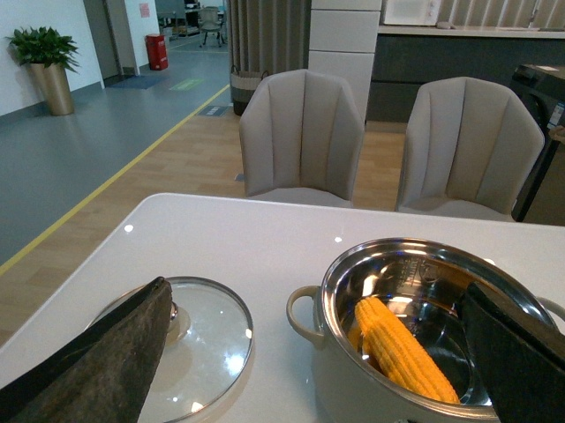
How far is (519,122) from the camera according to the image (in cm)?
125.9

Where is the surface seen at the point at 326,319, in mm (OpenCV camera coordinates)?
(45, 105, 359)

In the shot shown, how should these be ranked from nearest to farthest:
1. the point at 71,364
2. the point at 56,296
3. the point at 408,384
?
1. the point at 71,364
2. the point at 408,384
3. the point at 56,296

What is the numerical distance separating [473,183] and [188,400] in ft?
4.56

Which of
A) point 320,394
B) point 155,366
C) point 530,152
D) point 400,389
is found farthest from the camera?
point 530,152

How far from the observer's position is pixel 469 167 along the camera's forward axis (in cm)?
140.5

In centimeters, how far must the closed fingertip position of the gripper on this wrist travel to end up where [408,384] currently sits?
29.8

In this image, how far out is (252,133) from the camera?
1377mm

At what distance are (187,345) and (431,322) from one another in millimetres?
334

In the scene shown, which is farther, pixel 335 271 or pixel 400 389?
pixel 335 271

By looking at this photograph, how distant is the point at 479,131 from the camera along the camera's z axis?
4.390 feet

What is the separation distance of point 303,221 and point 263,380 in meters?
0.39

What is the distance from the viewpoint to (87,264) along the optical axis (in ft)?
2.13

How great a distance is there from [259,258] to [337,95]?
2.941ft

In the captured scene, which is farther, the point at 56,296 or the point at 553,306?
the point at 56,296

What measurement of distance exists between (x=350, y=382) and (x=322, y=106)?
1208 mm

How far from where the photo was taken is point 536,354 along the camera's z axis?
0.07 meters

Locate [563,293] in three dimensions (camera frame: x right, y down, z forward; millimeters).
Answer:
(481, 130, 596)

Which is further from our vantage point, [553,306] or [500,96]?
[500,96]

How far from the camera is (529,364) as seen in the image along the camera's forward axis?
0.07 meters

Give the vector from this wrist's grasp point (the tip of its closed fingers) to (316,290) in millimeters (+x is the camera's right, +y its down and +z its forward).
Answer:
(32, 66, 319)

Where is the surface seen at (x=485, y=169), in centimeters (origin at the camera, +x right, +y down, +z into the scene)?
(80.7, -18.8, 138.2)

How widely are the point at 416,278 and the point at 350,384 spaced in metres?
0.20

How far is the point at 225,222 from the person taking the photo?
774 mm

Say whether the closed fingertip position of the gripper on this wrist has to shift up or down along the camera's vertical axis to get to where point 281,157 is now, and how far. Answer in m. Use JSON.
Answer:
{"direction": "up", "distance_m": 0.276}

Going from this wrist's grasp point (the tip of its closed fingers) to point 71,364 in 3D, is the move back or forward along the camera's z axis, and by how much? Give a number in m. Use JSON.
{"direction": "back", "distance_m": 0.037}

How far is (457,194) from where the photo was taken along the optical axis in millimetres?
1474
